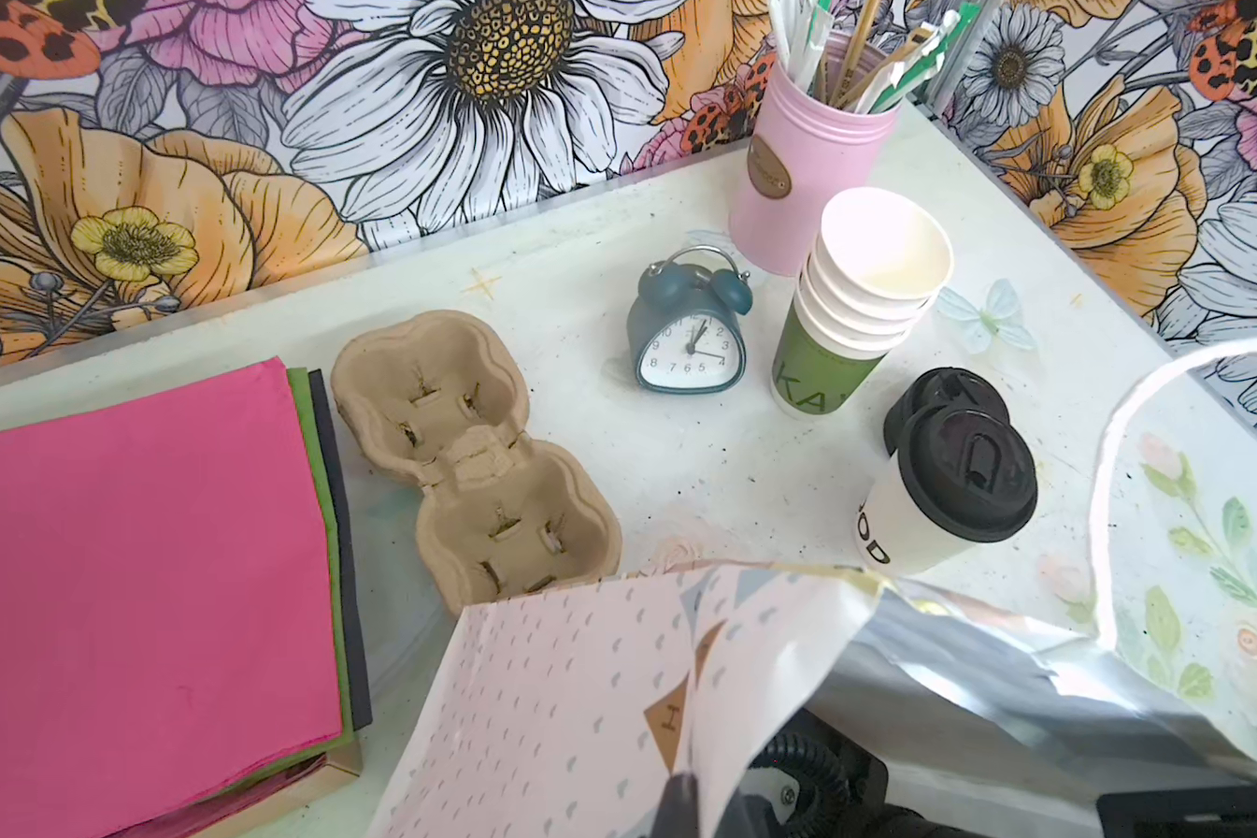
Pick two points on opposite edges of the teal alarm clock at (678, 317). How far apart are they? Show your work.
True span ≈ 8.1 cm
Edges: (629, 312), (737, 324)
Apparent span = sqrt((737 - 629)^2 + (324 - 312)^2) = 109 px
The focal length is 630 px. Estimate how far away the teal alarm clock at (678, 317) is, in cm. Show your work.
Depth = focal length * true span / apparent span = 630 * 8.1 / 109 = 46.8 cm
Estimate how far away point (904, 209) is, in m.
0.42
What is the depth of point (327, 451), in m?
0.36
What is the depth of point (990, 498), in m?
0.36
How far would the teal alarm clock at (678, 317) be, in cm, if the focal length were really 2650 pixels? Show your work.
Depth = focal length * true span / apparent span = 2650 * 8.1 / 109 = 196.9 cm
